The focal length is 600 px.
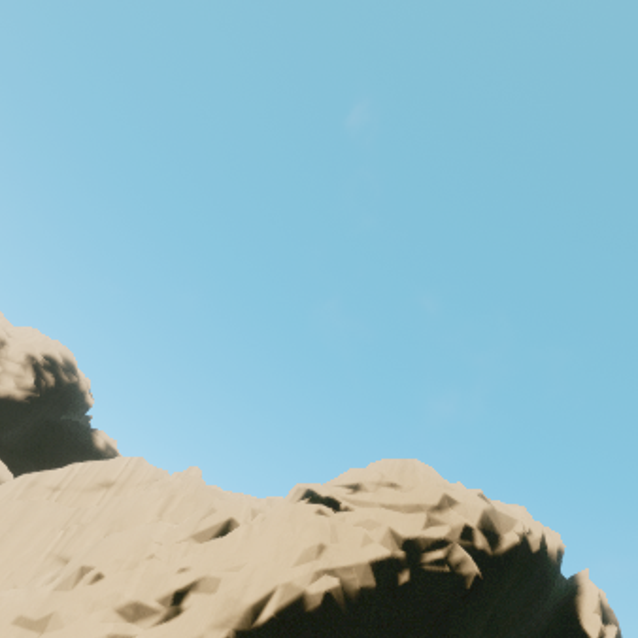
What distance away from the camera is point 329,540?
1600cm

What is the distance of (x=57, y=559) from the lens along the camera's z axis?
25.2 m

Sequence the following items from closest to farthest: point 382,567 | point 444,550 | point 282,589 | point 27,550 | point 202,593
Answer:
1. point 282,589
2. point 202,593
3. point 382,567
4. point 444,550
5. point 27,550

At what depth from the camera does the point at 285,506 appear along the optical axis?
1809 cm

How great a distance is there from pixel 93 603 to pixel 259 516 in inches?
215

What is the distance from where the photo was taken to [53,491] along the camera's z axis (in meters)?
35.8

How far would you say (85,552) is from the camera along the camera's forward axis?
18132 millimetres

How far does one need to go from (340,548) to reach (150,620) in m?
5.33

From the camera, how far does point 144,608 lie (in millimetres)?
14846

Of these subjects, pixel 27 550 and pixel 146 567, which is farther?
pixel 27 550

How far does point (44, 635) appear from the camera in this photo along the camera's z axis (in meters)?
15.1

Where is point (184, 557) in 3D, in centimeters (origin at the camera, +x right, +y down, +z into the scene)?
(-379, 679, 1608)

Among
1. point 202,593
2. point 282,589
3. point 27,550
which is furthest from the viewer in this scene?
point 27,550

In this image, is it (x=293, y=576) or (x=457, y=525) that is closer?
(x=293, y=576)

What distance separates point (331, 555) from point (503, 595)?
7.44 meters

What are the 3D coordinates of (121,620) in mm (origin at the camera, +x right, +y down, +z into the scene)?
(-5178, 7977, 14793)

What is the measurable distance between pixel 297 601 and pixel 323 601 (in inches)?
25.5

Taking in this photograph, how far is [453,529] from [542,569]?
4402 mm

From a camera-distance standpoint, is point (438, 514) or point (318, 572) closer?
point (318, 572)

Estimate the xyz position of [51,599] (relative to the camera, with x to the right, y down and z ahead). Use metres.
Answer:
(-7.62, 8.08, 16.12)

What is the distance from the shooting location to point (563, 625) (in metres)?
19.7

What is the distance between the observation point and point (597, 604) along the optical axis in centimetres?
2029

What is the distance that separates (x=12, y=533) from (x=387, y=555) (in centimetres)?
2050
